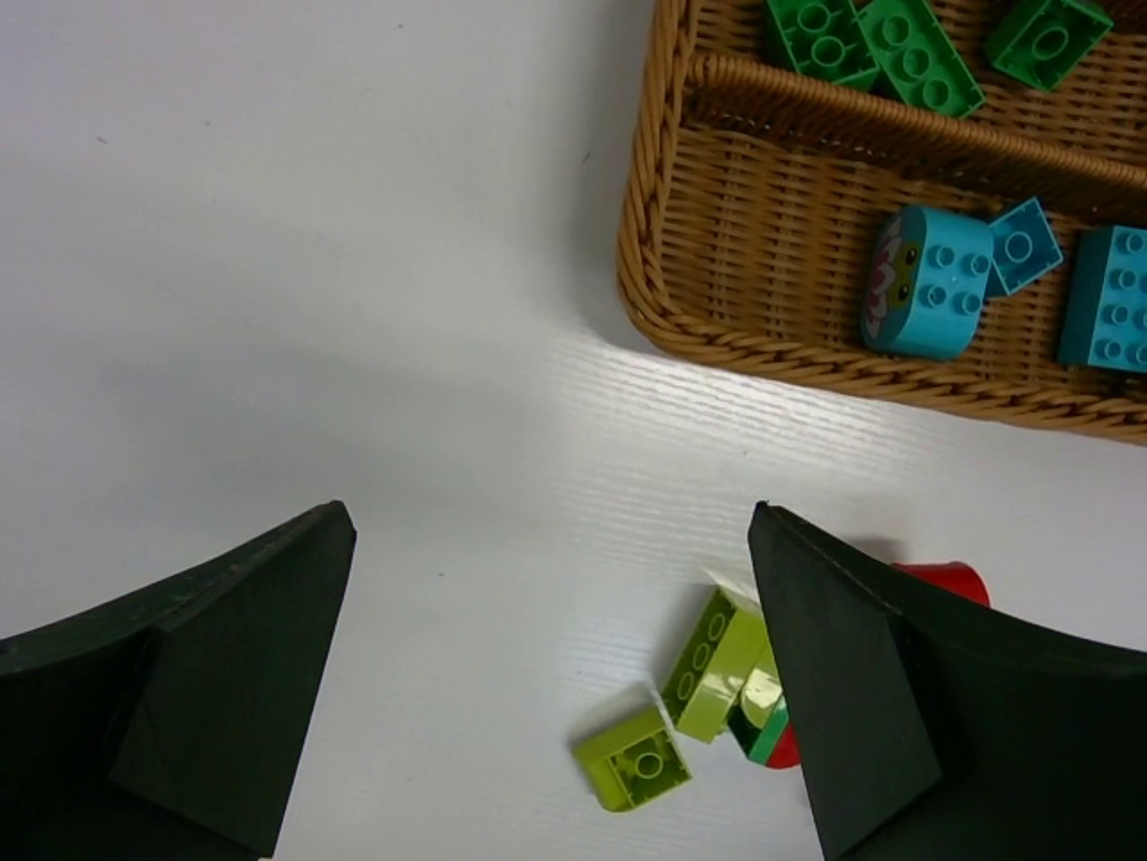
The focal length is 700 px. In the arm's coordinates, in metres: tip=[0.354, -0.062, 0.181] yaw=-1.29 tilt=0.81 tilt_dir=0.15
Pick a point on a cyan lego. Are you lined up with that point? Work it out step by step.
Cyan lego: at (922, 309)
Going straight down, the gripper lands at: (513, 445)
Offset right in the picture ≈ 0.165 m
Offset up in the picture ≈ 0.056 m
Picture right, in the arm's axes = (cos(yaw), sin(yaw)) = (cos(-1.29), sin(-1.29)) = (0.277, -0.961)
Picture up, in the arm's axes = (-sin(yaw), cos(yaw)) = (0.961, 0.277)
Move = offset right × picture right + offset up × picture up = 0.165 × (0.277, -0.961) + 0.056 × (0.961, 0.277) = (0.100, -0.143) m
Goal = tip + move = (0.354, -0.062) + (0.100, -0.143) = (0.454, -0.205) m
Distance to move = √(0.100² + (-0.143)²) = 0.174 m
Lined up (within 0.02 m)? 0.174 ≥ 0.02, so no
